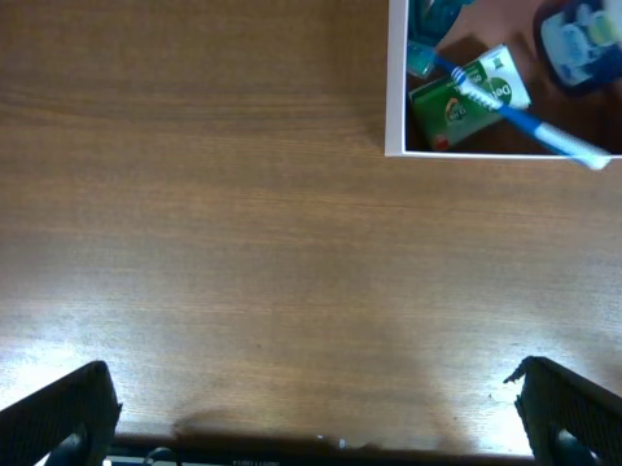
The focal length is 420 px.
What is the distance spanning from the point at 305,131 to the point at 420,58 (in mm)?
116

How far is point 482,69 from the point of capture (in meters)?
0.334

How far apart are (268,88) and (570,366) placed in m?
0.390

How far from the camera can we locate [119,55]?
14.94 inches

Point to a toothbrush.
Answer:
(516, 117)

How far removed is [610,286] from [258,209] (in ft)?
1.113

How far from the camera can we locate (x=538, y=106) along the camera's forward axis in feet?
1.188

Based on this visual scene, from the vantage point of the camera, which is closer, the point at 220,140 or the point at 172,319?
the point at 220,140

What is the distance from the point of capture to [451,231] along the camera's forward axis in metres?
0.386

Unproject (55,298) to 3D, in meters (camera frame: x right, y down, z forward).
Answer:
(-0.252, 0.065, 0.419)

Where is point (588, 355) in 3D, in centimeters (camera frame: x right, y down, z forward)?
(26.9, 11.9, 39.6)

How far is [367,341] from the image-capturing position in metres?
0.407

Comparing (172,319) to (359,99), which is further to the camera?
(172,319)

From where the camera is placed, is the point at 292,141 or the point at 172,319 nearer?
the point at 292,141

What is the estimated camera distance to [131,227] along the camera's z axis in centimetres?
40.3

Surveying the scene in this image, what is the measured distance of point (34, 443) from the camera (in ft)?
0.229

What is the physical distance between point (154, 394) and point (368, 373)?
217mm

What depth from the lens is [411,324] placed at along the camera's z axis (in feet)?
1.319
